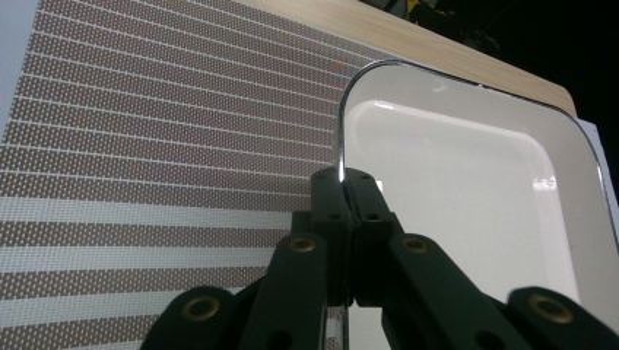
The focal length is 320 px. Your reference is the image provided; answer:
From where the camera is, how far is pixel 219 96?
20.5 cm

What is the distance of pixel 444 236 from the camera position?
0.599 ft

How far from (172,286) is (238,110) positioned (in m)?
0.11

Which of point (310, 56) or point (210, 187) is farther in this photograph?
point (310, 56)

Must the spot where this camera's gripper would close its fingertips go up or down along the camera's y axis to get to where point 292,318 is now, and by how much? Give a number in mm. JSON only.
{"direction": "down", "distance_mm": 17}

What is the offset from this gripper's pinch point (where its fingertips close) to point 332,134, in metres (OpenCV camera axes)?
(0.007, -0.038, 0.125)

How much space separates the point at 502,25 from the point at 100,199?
51.90 inches

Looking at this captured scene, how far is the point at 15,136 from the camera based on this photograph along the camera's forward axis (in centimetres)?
15.2

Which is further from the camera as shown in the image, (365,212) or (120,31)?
(120,31)

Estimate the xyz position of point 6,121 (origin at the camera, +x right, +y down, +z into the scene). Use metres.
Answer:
(-0.146, -0.026, 0.152)

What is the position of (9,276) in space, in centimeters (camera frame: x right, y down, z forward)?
(-13.3, 4.5, 14.0)

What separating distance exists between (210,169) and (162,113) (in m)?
0.04

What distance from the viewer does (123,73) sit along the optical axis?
181mm

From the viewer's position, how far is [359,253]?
0.267ft

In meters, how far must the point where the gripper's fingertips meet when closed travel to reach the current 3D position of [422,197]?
0.09

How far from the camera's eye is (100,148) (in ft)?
0.55

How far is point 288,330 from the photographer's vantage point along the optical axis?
51mm

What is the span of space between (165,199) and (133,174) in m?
0.02

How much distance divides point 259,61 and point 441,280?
0.20m

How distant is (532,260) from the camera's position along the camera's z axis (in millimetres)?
199

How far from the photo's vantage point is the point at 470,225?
190mm

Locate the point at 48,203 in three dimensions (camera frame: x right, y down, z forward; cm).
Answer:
(-12.6, 1.4, 15.2)

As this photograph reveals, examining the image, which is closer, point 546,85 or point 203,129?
point 203,129

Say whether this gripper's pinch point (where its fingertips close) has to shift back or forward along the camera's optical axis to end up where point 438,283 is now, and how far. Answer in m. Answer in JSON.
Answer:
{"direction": "back", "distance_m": 0.053}

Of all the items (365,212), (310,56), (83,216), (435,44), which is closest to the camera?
(365,212)

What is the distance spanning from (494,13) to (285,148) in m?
1.22

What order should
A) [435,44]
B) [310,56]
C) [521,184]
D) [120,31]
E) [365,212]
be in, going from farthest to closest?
[435,44] → [310,56] → [521,184] → [120,31] → [365,212]
